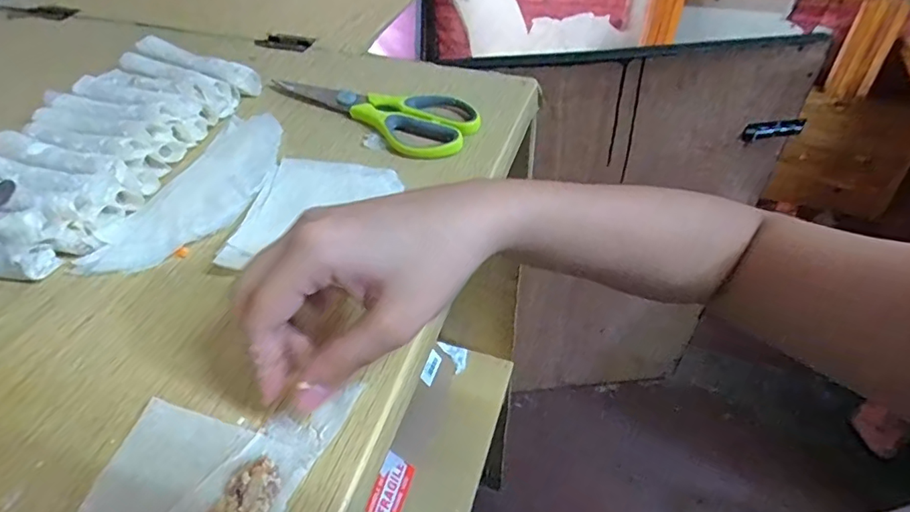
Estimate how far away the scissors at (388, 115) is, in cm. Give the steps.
Edges: (279, 90), (474, 108)
Actual size across the line of sight: about 17.0 cm
Apparent size = sqrt((474 - 279)^2 + (108 - 90)^2) = 196 px
Focal length: about 530 px
Depth = focal length * actual size / apparent size = 530 * 17.0 / 196 = 46.0 cm
